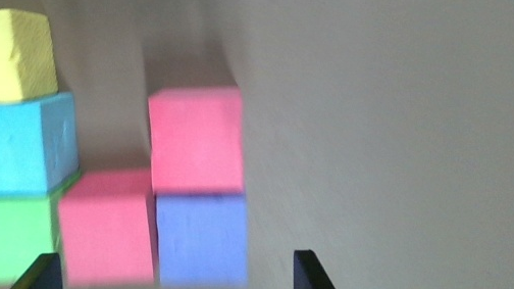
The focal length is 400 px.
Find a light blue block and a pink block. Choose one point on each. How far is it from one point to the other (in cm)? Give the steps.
Light blue block: pixel (16, 146), depth: about 25.6 cm
Pink block: pixel (196, 126), depth: about 25.1 cm
Difference in the image plane: about 11.8 cm
Depth difference = 25.6 - 25.1 = 0.5 cm
Distance = sqrt(difference in the image plane^2 + depth difference^2) = sqrt(11.8^2 + 0.5^2) = 11.8 cm
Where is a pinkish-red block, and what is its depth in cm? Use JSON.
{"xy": [107, 223], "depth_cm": 26.1}
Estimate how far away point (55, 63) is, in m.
0.307
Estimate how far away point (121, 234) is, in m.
0.262
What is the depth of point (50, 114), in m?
0.268
